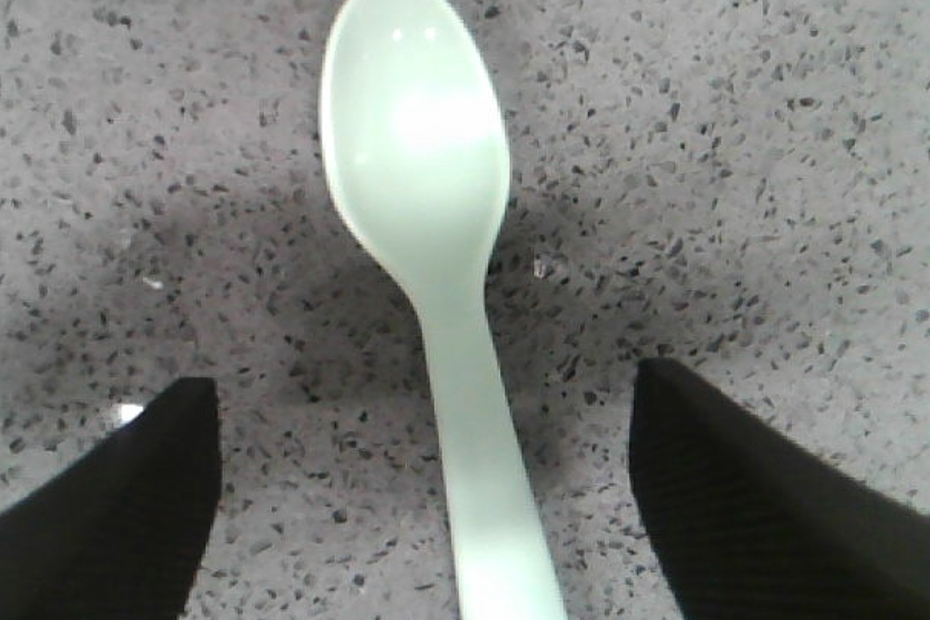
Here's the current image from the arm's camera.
1. Along the gripper's forward direction, how far do the fingertips have left to the pale mint-green spoon at 415,181? Round it.
Roughly 1 inch
